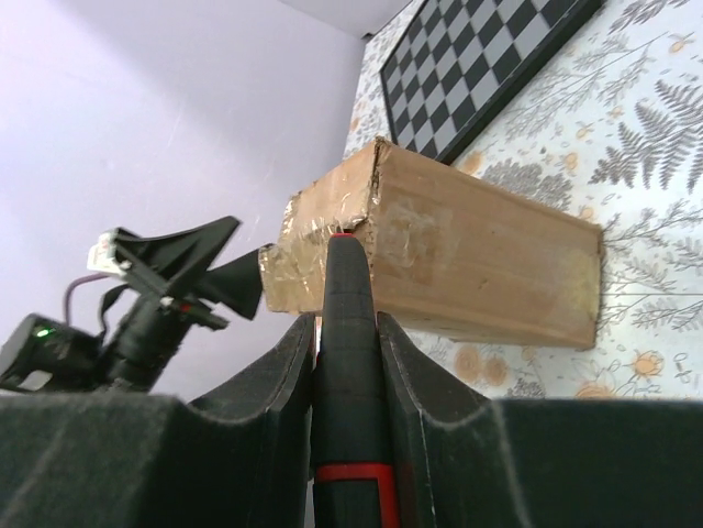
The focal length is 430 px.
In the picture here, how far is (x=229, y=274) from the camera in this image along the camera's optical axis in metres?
0.437

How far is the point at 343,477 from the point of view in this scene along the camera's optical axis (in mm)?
96

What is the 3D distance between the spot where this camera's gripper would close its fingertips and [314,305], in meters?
0.142

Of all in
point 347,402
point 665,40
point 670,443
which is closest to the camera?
point 670,443

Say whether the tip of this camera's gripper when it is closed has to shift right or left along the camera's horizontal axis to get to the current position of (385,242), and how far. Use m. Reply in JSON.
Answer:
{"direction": "right", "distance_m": 0.021}

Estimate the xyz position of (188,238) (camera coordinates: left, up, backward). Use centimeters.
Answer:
(14.4, 2.7, -37.9)

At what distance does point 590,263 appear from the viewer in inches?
13.26

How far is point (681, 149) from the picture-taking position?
1.024ft

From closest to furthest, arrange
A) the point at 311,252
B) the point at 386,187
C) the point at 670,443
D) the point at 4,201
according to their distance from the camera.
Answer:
the point at 670,443
the point at 386,187
the point at 311,252
the point at 4,201

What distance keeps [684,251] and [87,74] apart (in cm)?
87.4

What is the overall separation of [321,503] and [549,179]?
39.9cm

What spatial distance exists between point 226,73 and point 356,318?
845 millimetres

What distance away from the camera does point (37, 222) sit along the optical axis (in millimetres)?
705

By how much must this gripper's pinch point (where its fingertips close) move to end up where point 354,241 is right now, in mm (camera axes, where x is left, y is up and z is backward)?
(-2, 30, -28)

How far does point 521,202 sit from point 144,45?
2.505ft

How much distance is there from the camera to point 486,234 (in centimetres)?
29.4

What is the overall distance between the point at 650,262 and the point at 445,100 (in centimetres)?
34.4

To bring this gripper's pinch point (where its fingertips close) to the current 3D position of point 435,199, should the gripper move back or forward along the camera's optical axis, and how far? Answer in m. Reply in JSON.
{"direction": "forward", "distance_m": 0.126}

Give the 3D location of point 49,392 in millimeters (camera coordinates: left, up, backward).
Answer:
(252, -103, -355)

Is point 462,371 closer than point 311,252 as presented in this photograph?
No

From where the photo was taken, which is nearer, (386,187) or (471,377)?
(386,187)

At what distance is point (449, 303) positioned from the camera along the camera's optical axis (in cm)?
27.8

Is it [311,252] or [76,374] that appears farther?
[76,374]

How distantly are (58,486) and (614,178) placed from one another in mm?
412

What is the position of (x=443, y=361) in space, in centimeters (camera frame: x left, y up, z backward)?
(-10.5, -10.6, -49.7)

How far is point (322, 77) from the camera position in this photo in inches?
36.51

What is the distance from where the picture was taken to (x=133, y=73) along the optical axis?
764 mm
